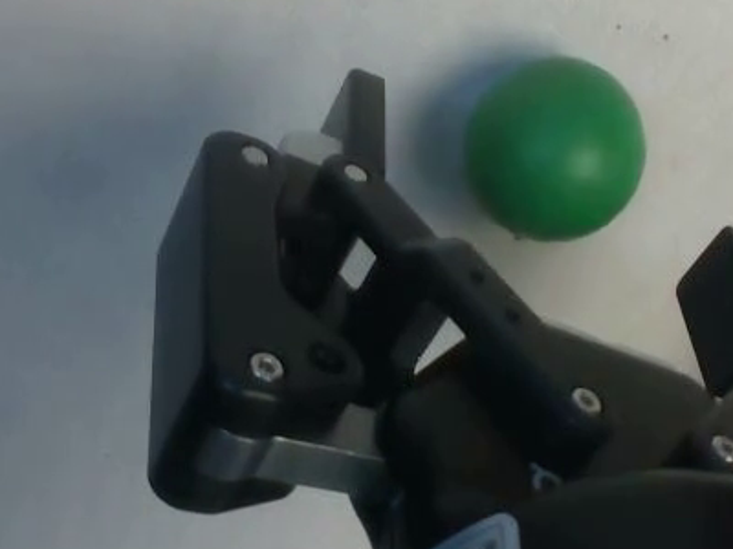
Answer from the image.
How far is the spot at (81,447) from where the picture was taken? 34.2 centimetres.
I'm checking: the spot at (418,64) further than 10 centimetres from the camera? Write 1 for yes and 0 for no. 1
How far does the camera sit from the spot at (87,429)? 33.8 centimetres.
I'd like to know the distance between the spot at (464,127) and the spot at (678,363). 10.8 centimetres.
